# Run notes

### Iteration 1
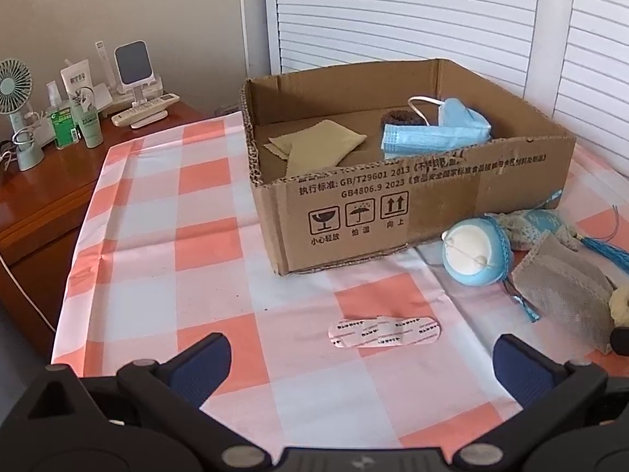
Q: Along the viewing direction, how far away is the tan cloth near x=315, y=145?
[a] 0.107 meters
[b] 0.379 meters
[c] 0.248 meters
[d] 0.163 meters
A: b

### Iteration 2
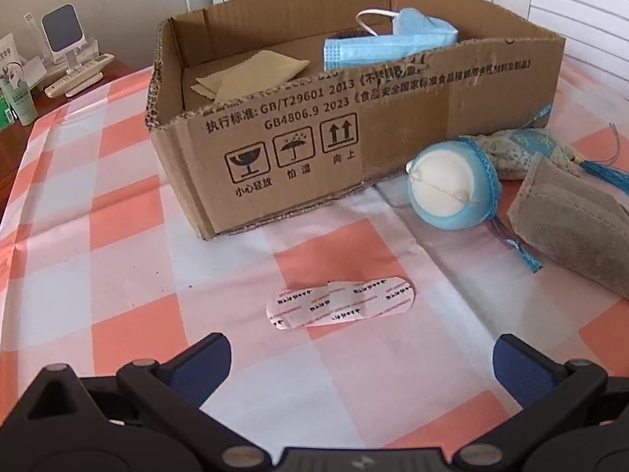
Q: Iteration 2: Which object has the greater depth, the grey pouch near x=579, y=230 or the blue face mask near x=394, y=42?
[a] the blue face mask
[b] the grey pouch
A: a
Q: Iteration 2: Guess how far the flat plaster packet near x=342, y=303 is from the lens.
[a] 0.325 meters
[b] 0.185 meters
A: b
